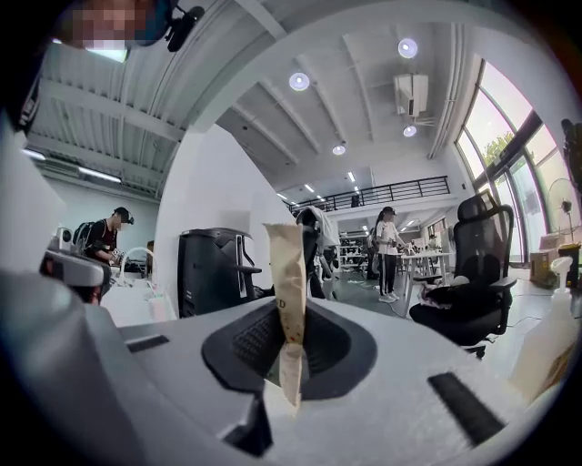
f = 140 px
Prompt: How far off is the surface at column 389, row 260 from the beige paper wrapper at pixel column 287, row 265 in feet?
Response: 8.0 ft

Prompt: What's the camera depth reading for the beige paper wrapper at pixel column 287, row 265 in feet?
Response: 0.3 ft

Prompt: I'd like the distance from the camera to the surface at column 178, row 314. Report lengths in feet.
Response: 3.3 ft

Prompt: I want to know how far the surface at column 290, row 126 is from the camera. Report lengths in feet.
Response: 16.0 ft

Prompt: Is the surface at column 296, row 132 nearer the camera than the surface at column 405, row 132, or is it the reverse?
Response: the surface at column 405, row 132

